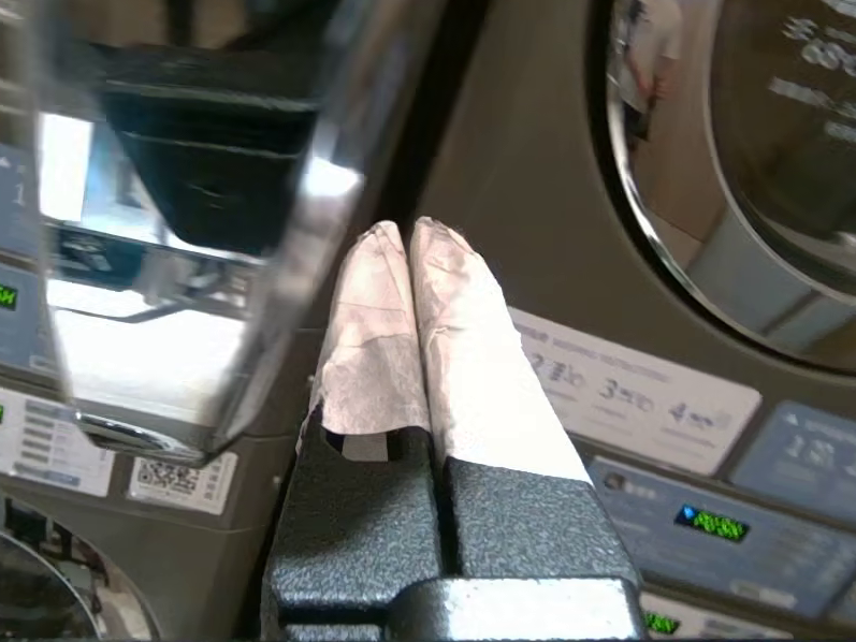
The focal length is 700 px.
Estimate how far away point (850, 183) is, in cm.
53.6
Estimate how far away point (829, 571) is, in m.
0.684
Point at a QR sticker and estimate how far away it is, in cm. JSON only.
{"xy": [168, 484], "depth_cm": 73.9}
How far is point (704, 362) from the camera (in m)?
0.601
